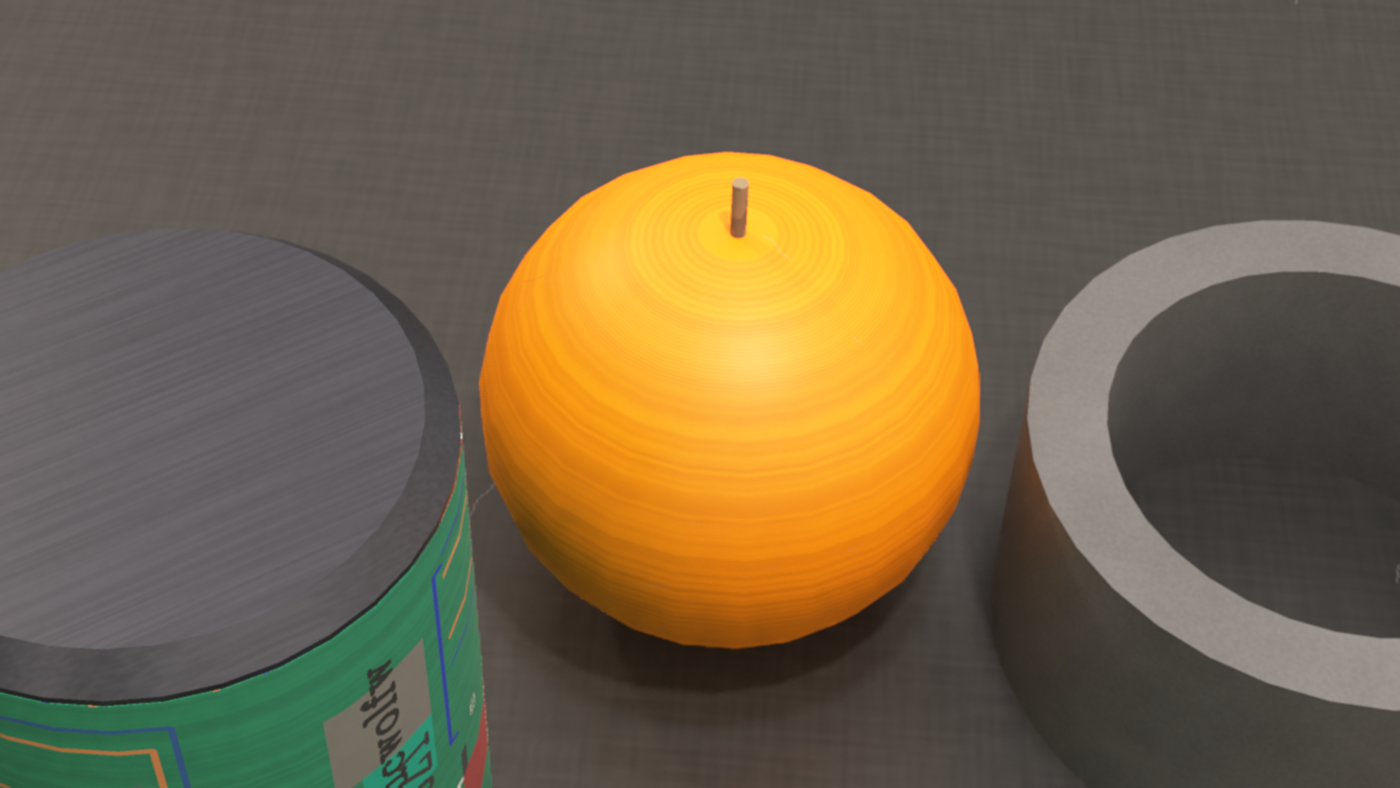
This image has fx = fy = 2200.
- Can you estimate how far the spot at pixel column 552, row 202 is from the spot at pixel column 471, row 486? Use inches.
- About 3.0 inches.
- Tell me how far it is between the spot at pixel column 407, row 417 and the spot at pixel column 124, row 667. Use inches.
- 1.8 inches
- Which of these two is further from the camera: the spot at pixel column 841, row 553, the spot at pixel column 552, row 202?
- That would be the spot at pixel column 552, row 202.
